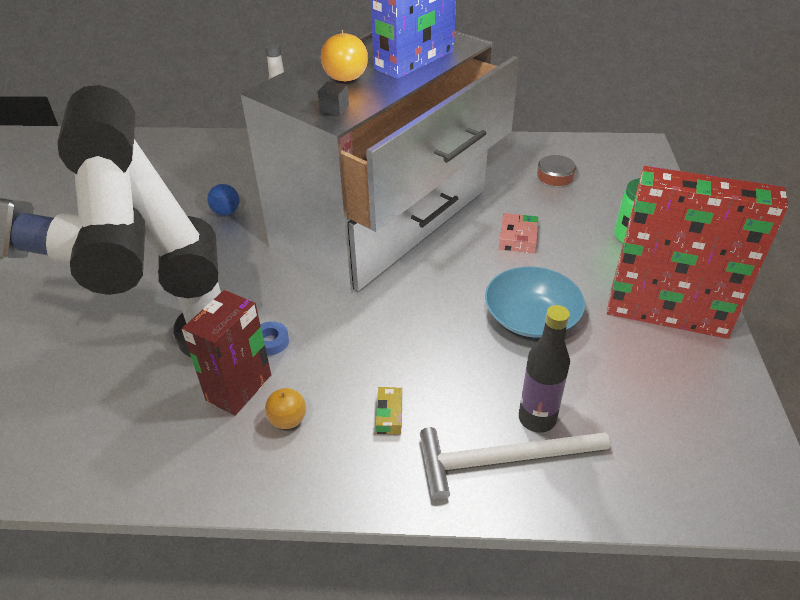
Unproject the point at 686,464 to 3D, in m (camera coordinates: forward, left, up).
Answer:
(1.029, -0.425, -0.244)

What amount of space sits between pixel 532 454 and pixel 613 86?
3.213m

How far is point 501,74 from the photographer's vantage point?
4.144 ft

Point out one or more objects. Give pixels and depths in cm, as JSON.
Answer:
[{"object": "bowl", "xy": [532, 298], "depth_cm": 128.4}, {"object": "ball", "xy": [223, 199], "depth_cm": 144.6}]

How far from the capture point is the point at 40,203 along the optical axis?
1536 millimetres

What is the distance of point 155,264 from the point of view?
137.9 cm

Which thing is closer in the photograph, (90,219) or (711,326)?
(90,219)

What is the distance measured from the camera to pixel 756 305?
2522mm

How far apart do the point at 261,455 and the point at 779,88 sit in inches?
147.11

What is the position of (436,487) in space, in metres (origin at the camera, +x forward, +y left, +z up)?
(0.979, -0.051, -0.264)

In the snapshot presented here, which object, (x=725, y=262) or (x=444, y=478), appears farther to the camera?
(x=725, y=262)

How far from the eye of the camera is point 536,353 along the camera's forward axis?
98.1 cm

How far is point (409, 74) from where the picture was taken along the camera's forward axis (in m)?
1.226

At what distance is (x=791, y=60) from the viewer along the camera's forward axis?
12.962 ft

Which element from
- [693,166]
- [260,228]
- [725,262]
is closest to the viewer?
[725,262]

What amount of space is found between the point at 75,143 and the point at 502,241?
0.794m

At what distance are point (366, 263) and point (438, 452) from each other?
408mm

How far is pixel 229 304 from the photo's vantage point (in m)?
1.044
